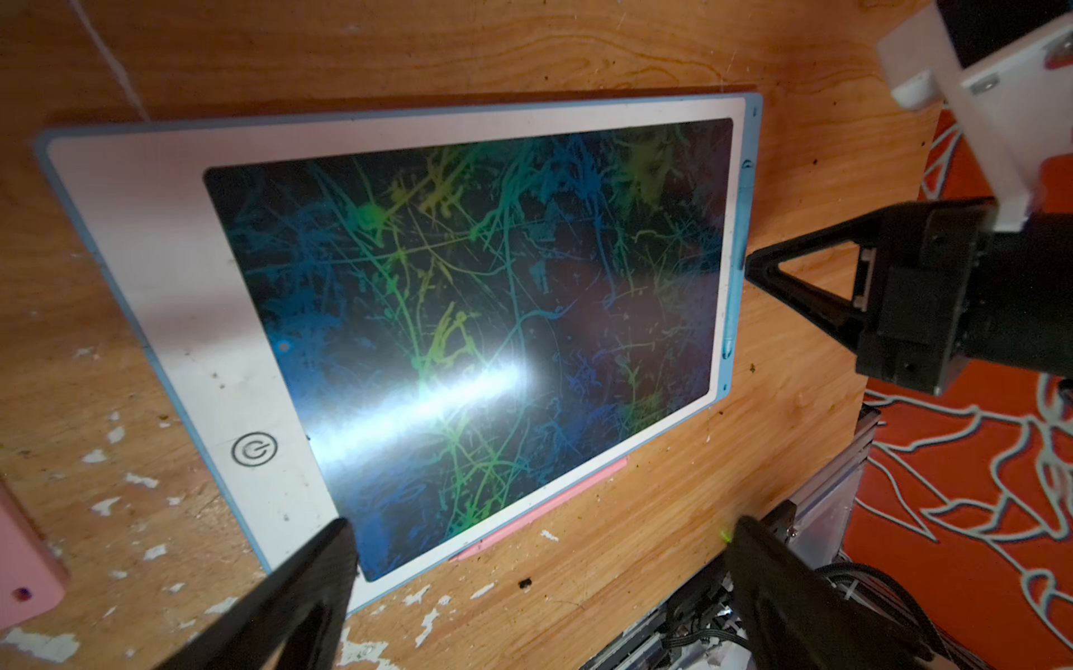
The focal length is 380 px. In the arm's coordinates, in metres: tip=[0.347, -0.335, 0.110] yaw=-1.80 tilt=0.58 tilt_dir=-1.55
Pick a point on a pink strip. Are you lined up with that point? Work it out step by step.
Pink strip: at (616, 466)
Spot straight below the gripper: (436, 393)
Gap right in the image ≈ 0.111 m
Gap up in the image ≈ -0.082 m
Image right, in the arm's axes = (cos(yaw), sin(yaw)) = (cos(-1.80), sin(-1.80)) = (-0.227, -0.974)
Image up, in the arm's axes = (-sin(yaw), cos(yaw)) = (0.974, -0.227)
Move = gap right × image right + gap up × image up = 0.111 × (-0.227, -0.974) + (-0.082) × (0.974, -0.227) = (-0.105, -0.089) m
Target = tip + move = (0.347, -0.335) + (-0.105, -0.089) = (0.242, -0.424) m
Distance to move = √((-0.105)² + (-0.089)²) = 0.138 m
Lined up (within 0.02 m)? 0.138 ≥ 0.02, so no
